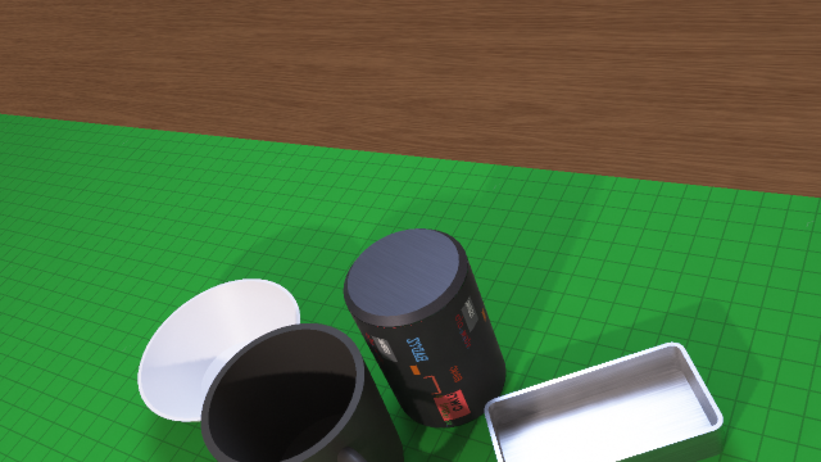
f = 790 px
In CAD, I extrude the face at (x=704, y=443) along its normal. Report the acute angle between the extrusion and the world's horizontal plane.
Approx. 0°.
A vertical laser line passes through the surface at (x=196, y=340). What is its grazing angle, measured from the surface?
Approx. 40°.
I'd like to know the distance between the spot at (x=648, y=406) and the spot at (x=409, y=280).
Approx. 6.3 in.
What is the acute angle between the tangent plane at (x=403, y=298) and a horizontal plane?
Approx. 0°.
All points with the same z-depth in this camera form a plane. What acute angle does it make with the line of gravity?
Approx. 41°.
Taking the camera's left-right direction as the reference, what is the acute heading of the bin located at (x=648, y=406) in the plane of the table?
Approx. 10°.
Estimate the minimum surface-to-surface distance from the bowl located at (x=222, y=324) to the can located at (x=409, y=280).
Approx. 2.3 in.
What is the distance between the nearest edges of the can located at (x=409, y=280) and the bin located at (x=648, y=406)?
Approx. 0.4 in.
